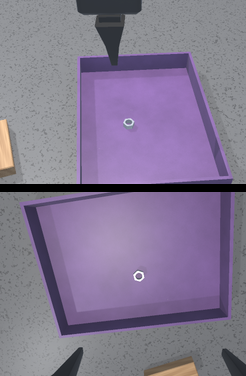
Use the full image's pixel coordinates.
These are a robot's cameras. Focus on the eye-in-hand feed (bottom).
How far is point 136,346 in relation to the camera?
307 millimetres

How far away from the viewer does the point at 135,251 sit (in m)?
0.26

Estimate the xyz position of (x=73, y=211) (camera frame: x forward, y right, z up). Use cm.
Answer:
(25.3, -5.9, 8.6)

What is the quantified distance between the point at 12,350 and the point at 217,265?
0.33 meters

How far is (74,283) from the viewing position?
28.0cm

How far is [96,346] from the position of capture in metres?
0.31

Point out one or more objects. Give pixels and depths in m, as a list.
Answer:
- nut (138, 279): 0.268 m
- tray (130, 239): 0.259 m
- block (171, 374): 0.300 m

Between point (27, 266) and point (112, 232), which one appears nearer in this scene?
point (112, 232)

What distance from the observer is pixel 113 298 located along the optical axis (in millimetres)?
283

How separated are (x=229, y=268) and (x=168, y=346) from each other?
14.4 centimetres

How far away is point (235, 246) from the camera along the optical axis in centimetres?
25.5

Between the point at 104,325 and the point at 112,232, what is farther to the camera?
the point at 104,325

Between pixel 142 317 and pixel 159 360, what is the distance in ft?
0.27

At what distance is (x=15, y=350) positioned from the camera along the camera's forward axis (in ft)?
1.06

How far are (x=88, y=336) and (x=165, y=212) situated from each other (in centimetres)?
20.2

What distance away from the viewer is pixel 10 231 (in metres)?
0.27

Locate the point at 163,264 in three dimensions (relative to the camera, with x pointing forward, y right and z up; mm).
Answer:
(265, 53, 25)
